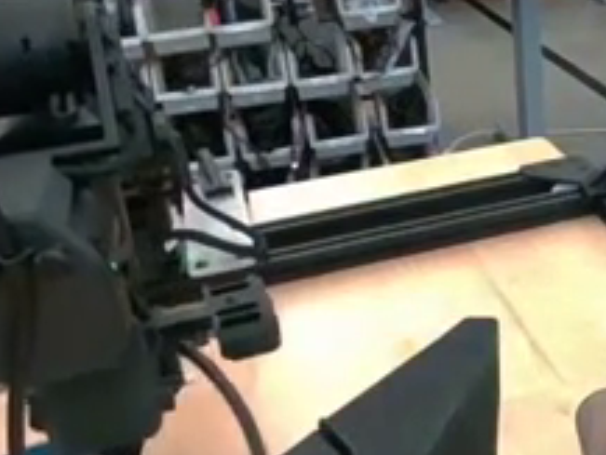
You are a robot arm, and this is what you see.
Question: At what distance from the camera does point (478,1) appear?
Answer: Roughly 187.6 in.

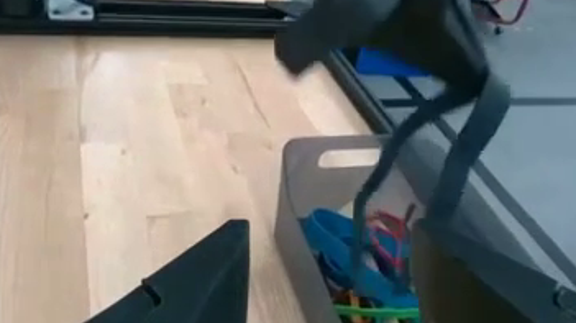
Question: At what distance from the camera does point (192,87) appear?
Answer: Roughly 23.1 in.

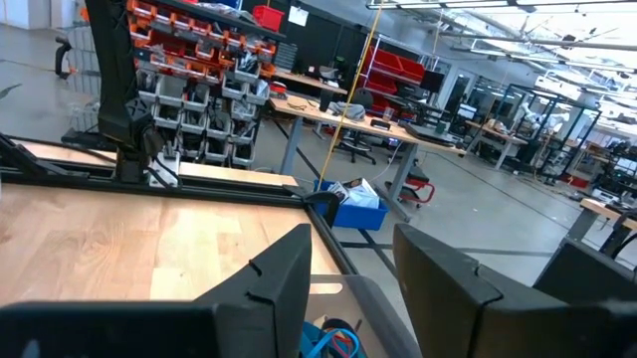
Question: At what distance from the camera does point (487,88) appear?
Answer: Roughly 214.2 in.

